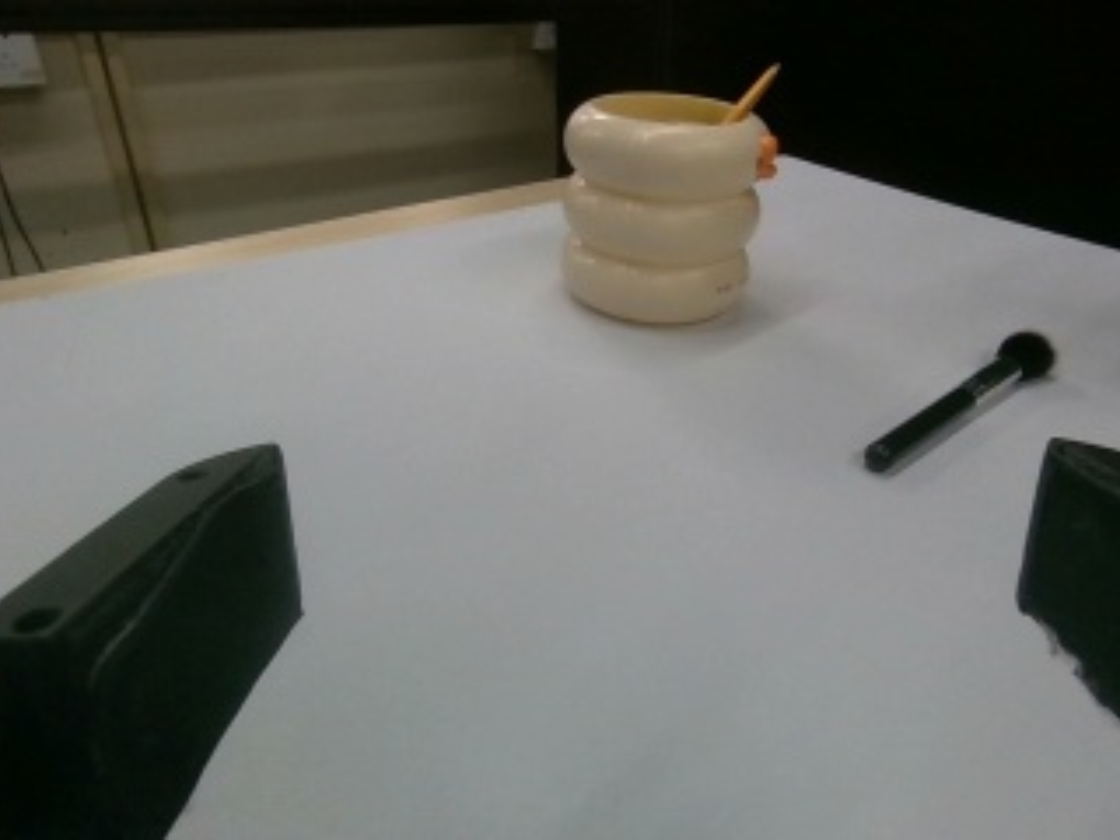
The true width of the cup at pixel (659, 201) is 9.5cm.
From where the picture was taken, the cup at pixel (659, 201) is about 35.7cm away.
